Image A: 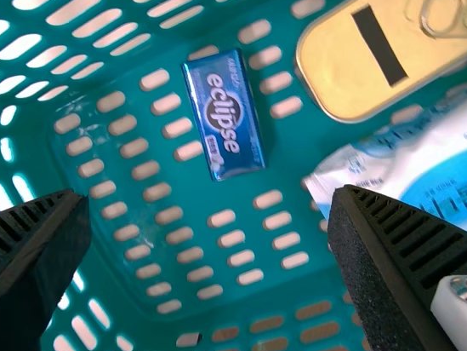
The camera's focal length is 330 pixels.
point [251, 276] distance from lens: 0.26 m.
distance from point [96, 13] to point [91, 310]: 0.20 m.
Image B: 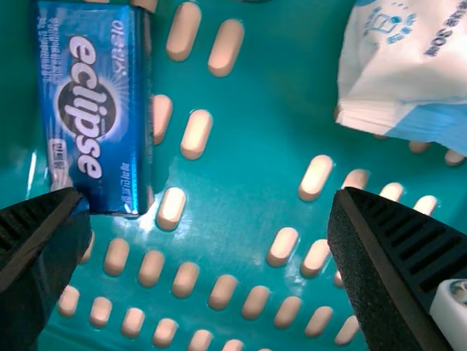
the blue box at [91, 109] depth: 0.12 m.
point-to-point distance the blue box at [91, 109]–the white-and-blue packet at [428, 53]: 0.11 m.
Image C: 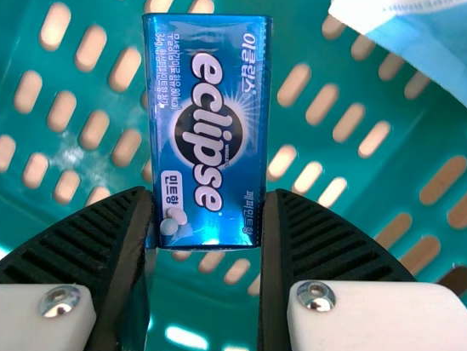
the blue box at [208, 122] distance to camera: 0.11 m.
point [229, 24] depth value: 0.10 m.
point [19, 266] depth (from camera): 0.08 m.
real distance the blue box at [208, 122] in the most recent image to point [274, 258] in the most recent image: 0.05 m.
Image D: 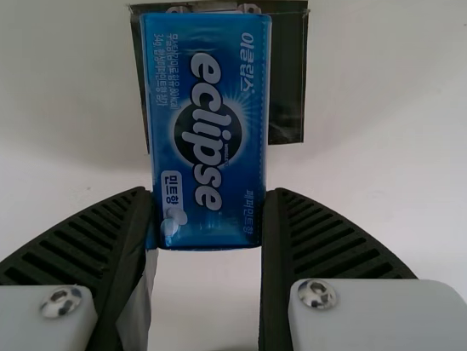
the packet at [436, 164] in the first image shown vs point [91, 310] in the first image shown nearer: The packet at [436, 164] in the first image shown.
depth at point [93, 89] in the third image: 0.16 m.
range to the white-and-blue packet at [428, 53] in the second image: 0.09 m.
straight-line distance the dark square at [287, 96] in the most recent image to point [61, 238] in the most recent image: 0.10 m.
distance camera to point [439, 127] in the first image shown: 0.18 m.
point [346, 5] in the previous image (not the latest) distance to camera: 0.12 m.
